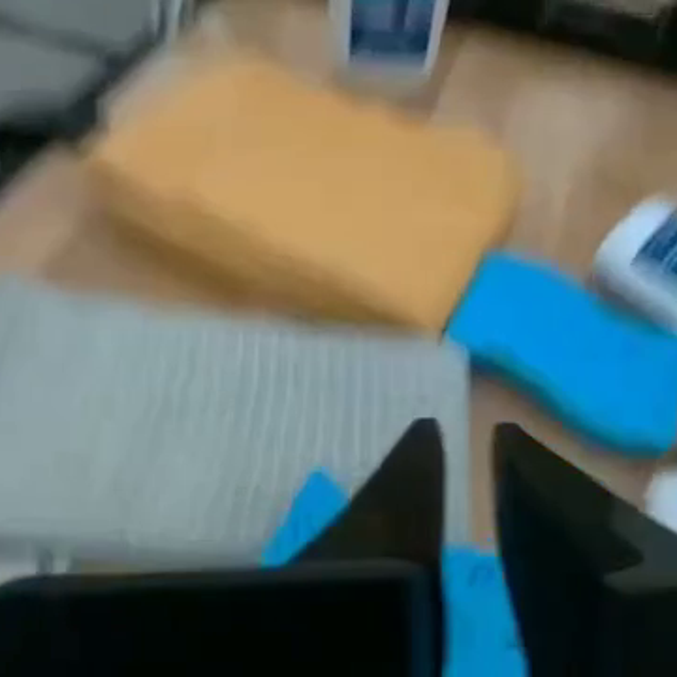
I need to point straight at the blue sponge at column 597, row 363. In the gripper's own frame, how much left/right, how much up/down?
Right 6.2 cm and down 3.8 cm
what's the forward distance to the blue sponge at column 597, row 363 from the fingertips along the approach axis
12.6 cm
